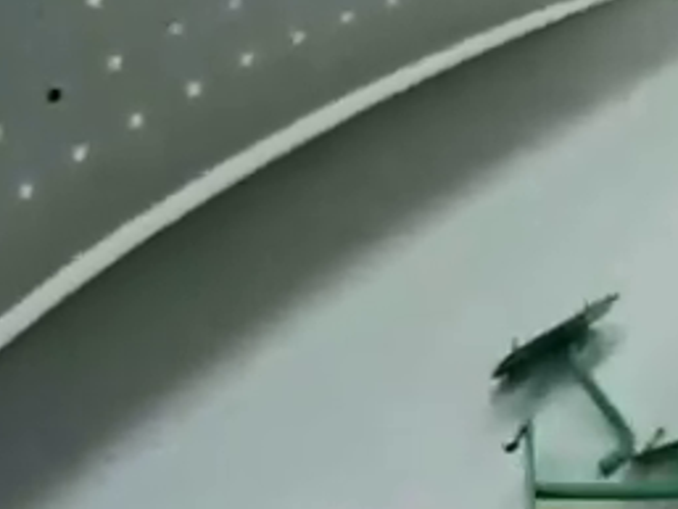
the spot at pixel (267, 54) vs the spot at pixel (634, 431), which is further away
The spot at pixel (267, 54)
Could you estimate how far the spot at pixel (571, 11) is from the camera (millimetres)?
322 millimeters
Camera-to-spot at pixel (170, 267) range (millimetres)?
219 millimeters
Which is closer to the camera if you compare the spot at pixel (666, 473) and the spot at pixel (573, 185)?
The spot at pixel (666, 473)
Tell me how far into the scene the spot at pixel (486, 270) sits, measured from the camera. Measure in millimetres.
186 millimeters
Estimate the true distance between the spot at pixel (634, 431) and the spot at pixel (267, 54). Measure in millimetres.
198 millimeters
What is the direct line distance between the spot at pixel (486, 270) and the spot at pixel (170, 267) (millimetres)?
123 millimeters
